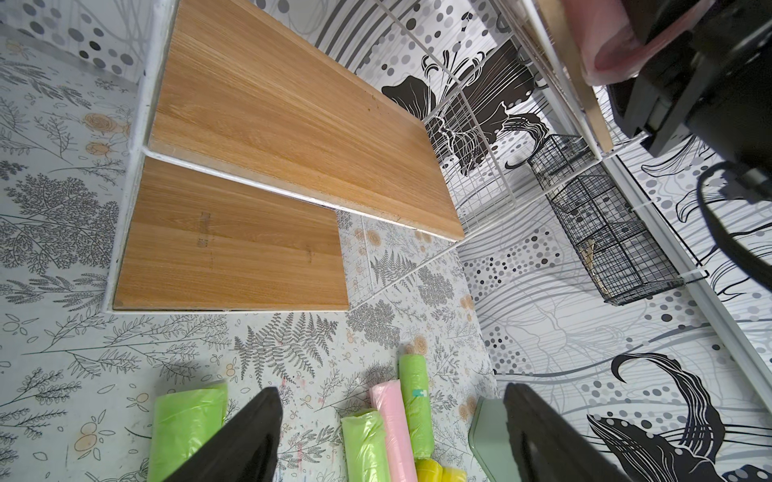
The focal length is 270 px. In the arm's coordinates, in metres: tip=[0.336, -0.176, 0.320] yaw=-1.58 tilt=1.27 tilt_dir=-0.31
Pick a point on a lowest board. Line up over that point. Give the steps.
Lowest board: pixel (230, 250)
Going straight down, the gripper lands at: (180, 450)
Gap right in the image ≈ -0.031 m (measured parallel to the ground, though from here the point appears right of the landing spot)
Gap up in the image ≈ 0.209 m
Image right, in the arm's axes = (cos(yaw), sin(yaw)) = (cos(-1.58), sin(-1.58)) = (-0.009, -1.000)
Image up, in the arm's axes = (-sin(yaw), cos(yaw)) = (1.000, -0.009)
Move = gap right × image right + gap up × image up = -0.031 × (-0.009, -1.000) + 0.209 × (1.000, -0.009) = (0.209, 0.029) m
Goal = tip + move = (0.336, -0.176) + (0.209, 0.029) = (0.545, -0.147) m
Length of the move = √(0.209² + 0.029²) = 0.211 m
Lined up to begin with (within 0.02 m)? 0.211 ≥ 0.02, so no
